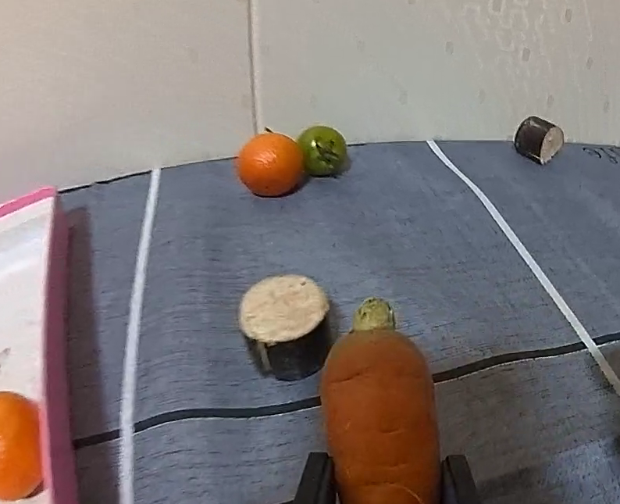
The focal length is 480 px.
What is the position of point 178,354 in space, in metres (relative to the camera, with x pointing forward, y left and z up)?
(0.191, 0.055, -0.040)

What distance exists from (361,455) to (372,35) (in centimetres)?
27.3

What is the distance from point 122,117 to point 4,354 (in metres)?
0.17

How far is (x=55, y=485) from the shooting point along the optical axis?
0.390 feet

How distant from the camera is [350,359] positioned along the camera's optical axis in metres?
0.12

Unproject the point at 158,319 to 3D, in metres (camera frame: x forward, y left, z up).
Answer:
(0.208, 0.069, -0.028)

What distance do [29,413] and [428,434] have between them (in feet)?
0.43

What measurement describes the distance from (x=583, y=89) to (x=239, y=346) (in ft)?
1.10

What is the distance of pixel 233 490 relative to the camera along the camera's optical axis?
0.14 meters

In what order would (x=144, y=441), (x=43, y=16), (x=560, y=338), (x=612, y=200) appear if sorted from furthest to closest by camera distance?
(x=612, y=200), (x=43, y=16), (x=560, y=338), (x=144, y=441)

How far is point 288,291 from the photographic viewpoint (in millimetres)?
182

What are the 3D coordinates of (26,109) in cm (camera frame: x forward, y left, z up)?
(27.8, 19.5, 10.5)

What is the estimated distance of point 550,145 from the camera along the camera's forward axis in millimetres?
317

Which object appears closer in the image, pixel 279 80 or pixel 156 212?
pixel 156 212

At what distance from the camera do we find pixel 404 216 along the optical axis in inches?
10.52

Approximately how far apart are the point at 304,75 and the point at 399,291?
0.561 ft

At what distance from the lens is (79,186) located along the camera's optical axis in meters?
0.32

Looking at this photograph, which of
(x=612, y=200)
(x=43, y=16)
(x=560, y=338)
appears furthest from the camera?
(x=612, y=200)

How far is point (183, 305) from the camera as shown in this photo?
21.5 cm

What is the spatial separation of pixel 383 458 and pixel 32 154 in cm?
31.6

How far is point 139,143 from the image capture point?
31.3 centimetres

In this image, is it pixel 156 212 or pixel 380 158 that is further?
pixel 380 158

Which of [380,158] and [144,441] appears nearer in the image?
[144,441]
